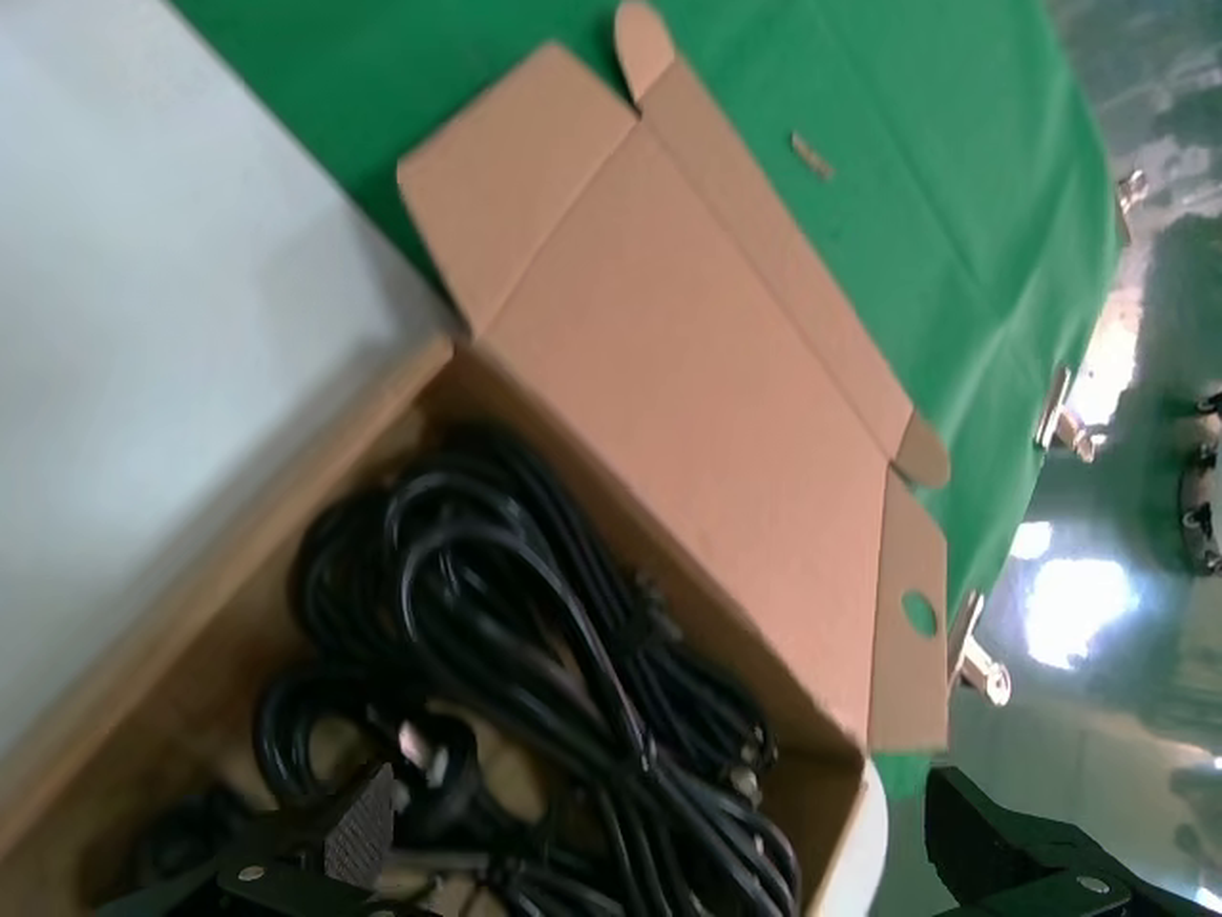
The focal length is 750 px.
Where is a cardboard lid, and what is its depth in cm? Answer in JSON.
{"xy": [604, 277], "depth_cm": 28.0}
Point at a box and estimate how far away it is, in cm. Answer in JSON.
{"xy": [663, 335], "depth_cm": 29.5}
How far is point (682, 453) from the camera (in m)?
0.28
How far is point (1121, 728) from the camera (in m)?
2.55
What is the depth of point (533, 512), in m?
0.25
